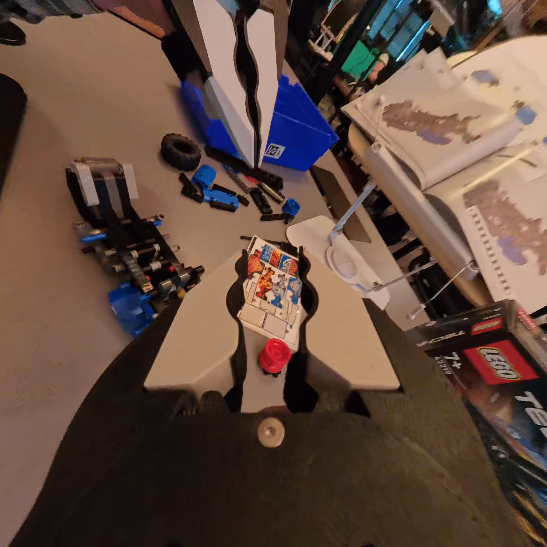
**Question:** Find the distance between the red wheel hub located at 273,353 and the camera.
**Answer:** From the viewpoint of this photo, the red wheel hub located at 273,353 is 255 millimetres away.

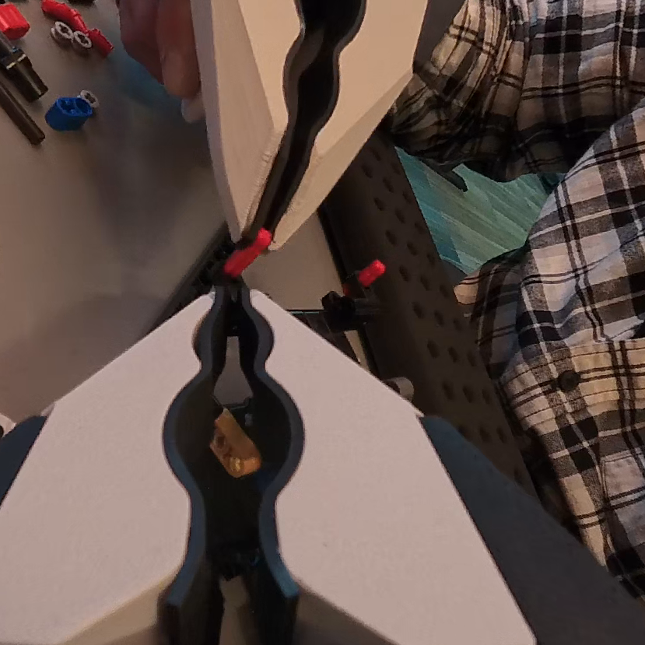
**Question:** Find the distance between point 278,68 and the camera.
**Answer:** From the viewpoint of this photo, point 278,68 is 147 millimetres away.

